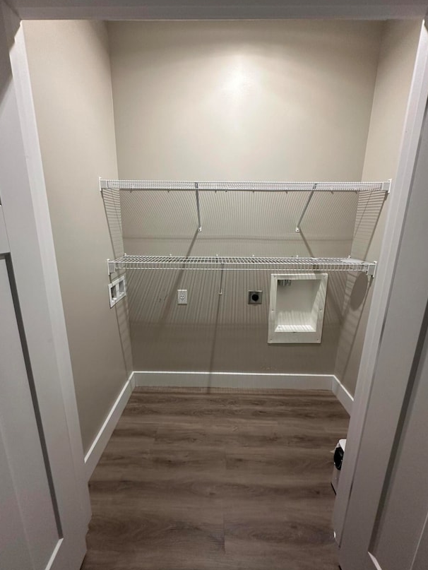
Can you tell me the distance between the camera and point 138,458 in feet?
4.75

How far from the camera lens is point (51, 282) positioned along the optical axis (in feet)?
2.50

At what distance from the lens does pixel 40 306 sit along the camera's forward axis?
0.71 m

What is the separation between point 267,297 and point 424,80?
1405 millimetres

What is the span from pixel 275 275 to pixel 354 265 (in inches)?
20.6

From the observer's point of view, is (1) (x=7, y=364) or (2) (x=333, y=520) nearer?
(1) (x=7, y=364)

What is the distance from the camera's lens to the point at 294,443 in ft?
5.14

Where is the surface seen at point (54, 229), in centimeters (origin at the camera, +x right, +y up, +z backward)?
(-68, 24, -98)

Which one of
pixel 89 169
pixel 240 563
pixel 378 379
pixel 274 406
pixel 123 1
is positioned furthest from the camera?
pixel 274 406

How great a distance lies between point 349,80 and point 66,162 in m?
1.74

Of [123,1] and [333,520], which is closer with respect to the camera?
[123,1]

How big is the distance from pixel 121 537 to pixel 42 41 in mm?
2135

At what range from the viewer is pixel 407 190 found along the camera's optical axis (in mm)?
663

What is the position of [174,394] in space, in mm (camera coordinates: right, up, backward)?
(-334, -910, -1974)

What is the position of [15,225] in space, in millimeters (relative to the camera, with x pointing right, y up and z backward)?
(-528, 159, -614)

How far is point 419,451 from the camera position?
664 mm

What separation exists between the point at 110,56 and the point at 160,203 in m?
0.90

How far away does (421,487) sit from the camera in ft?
2.16

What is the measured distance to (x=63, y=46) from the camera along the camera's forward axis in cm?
102

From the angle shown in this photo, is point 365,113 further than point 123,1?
Yes

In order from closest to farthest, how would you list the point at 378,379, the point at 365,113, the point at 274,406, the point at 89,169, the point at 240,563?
1. the point at 378,379
2. the point at 240,563
3. the point at 89,169
4. the point at 365,113
5. the point at 274,406

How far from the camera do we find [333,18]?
570mm

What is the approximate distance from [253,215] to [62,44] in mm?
1295
